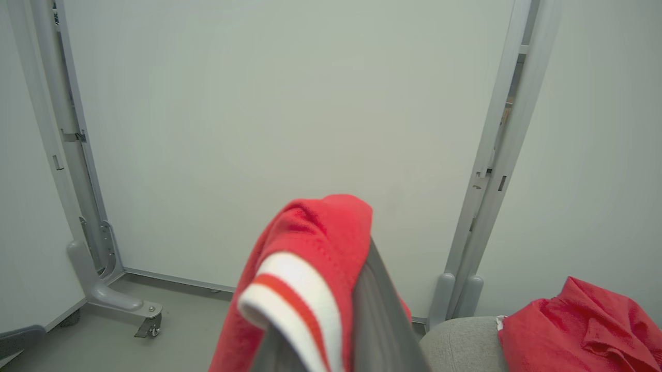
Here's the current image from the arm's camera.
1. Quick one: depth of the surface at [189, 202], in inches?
27.0 in
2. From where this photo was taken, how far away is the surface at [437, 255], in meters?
0.638 m
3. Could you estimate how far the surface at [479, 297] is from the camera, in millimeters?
667 mm
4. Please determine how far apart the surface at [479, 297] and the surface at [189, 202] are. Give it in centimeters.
82.9 cm
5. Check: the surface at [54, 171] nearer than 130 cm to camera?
Yes
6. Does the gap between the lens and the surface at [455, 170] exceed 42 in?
No
